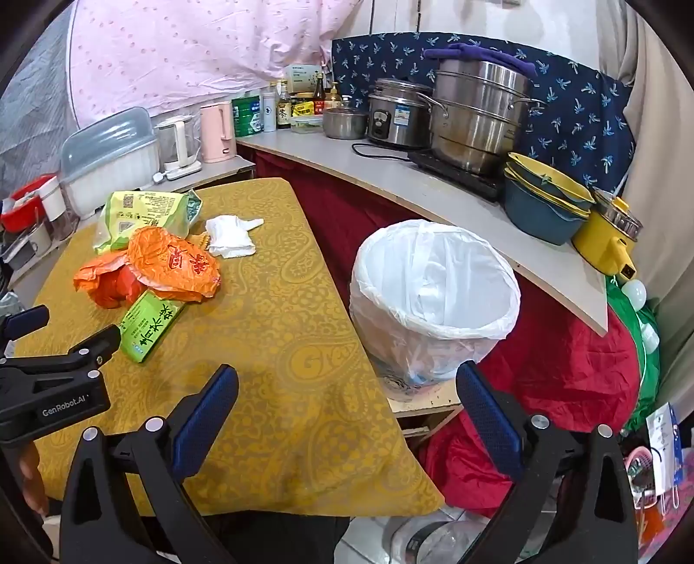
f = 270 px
[INFO] farther of the spot at pixel x=172, y=174 and the white-lined trash bin @ x=434, y=295: spot at pixel x=172, y=174
[INFO] farther of the long counter @ x=391, y=178 and the spot at pixel x=524, y=327: long counter @ x=391, y=178
[INFO] farther of the spot at pixel x=271, y=130 and the spot at pixel x=359, y=271: spot at pixel x=271, y=130
